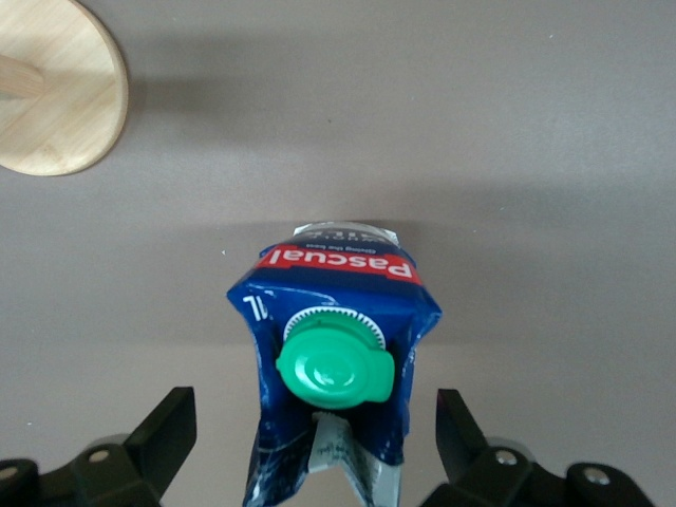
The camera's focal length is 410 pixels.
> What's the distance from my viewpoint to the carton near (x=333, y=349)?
0.119 m
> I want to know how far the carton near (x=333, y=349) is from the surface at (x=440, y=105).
0.228 m
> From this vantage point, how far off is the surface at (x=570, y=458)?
0.346 m
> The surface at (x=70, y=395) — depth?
0.338 m
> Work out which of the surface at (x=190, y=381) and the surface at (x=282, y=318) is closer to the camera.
The surface at (x=282, y=318)
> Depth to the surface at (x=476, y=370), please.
0.330 m
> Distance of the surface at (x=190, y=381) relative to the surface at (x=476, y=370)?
0.233 m
